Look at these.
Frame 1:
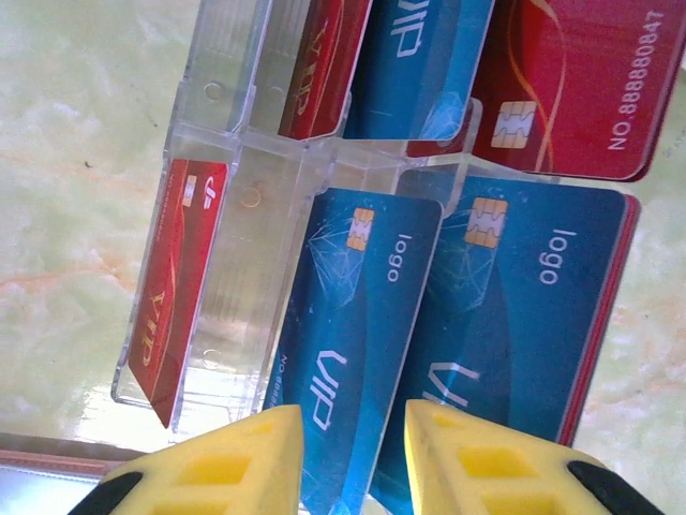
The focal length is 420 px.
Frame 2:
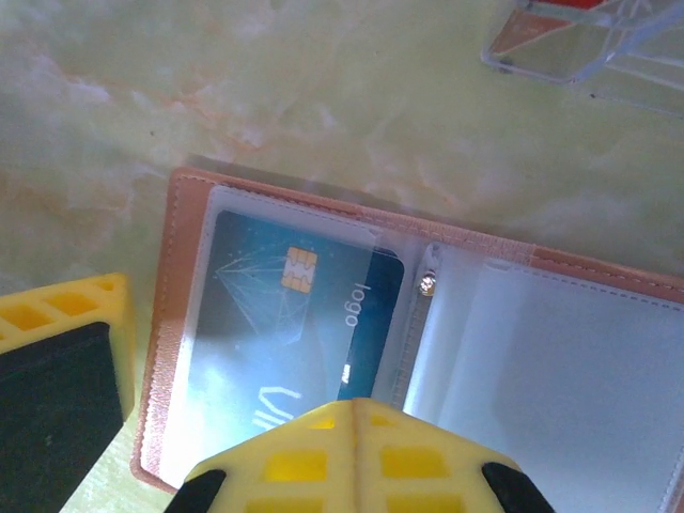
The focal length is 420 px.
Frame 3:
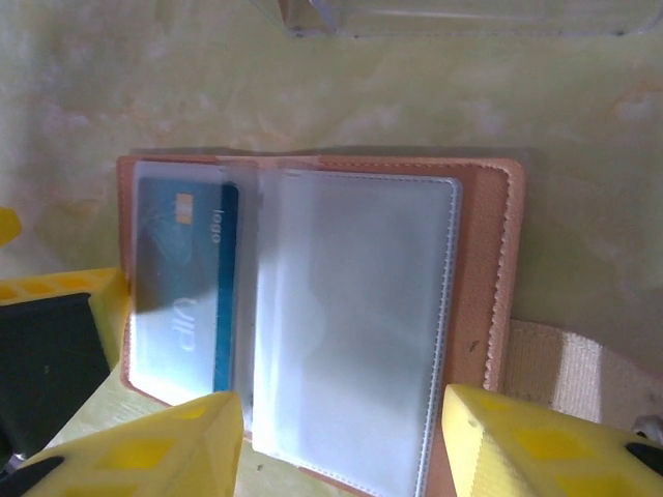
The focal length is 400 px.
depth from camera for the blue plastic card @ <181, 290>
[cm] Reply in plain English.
The blue plastic card @ <181, 290> sits about 15.5 cm away.
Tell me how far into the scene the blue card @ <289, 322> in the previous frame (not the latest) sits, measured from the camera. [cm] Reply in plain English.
The blue card @ <289, 322> in the previous frame (not the latest) sits about 11.4 cm away.
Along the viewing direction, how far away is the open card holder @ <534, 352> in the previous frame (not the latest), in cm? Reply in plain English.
The camera is 9.9 cm from the open card holder @ <534, 352> in the previous frame (not the latest).
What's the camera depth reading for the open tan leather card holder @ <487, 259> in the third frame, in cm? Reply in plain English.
I'd estimate 10.6 cm.
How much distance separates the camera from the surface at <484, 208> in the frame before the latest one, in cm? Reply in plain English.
The surface at <484, 208> in the frame before the latest one sits about 10.6 cm away.
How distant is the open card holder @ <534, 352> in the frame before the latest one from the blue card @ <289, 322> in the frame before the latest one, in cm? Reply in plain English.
~6.3 cm
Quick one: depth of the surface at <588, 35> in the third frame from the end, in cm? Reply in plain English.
Around 8.6 cm.
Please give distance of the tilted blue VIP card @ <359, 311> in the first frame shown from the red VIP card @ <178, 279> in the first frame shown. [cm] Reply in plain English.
Roughly 6.9 cm.
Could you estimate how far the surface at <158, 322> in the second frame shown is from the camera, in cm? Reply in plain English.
Close to 13.6 cm.
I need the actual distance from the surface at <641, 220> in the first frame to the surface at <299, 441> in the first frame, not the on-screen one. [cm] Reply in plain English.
approx 21.1 cm
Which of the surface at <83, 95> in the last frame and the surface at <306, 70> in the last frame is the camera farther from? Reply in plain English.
The surface at <83, 95> in the last frame lies farther out.
